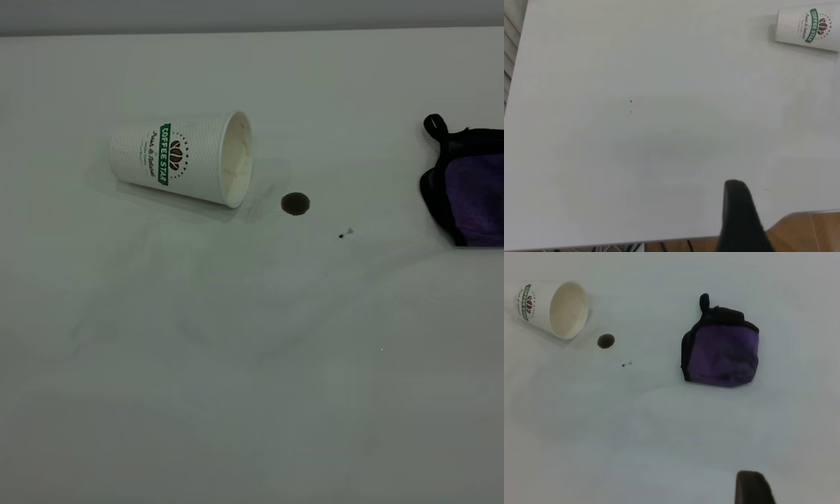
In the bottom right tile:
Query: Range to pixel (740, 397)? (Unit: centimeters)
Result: 55.6 cm
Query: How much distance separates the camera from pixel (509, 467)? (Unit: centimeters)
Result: 51.6 cm
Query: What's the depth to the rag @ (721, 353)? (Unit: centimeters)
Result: 57.2 cm
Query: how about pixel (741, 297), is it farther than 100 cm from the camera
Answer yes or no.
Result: no
